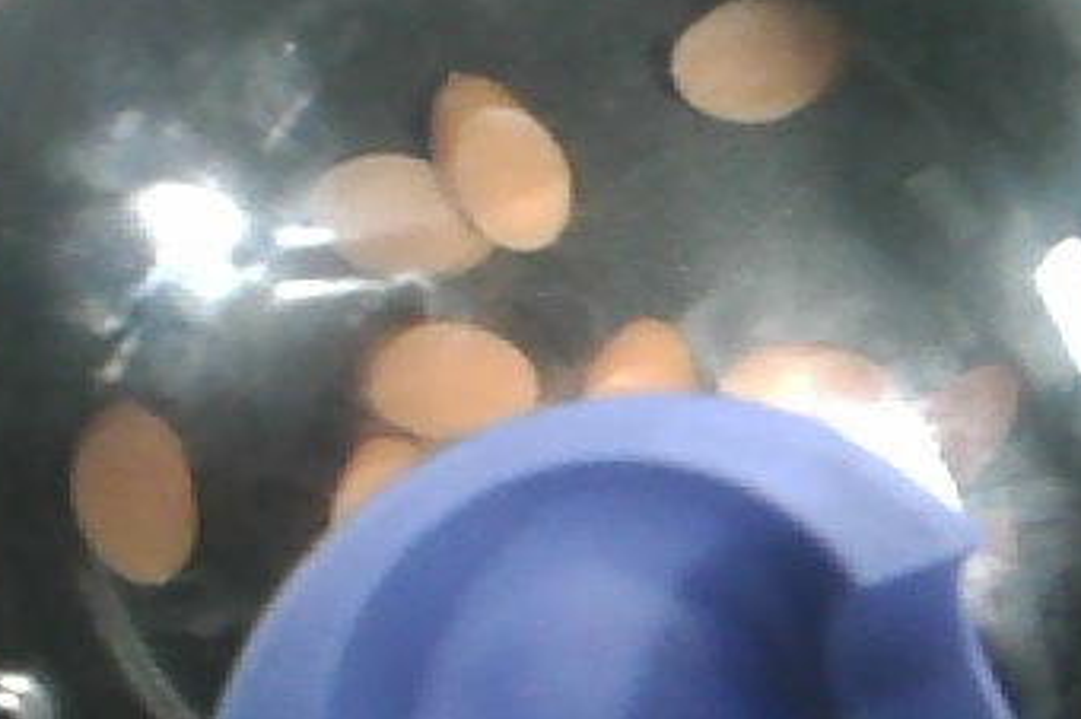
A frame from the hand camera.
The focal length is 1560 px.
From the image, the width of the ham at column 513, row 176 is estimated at 1.7 cm.
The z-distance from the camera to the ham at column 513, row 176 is 22.6 cm.
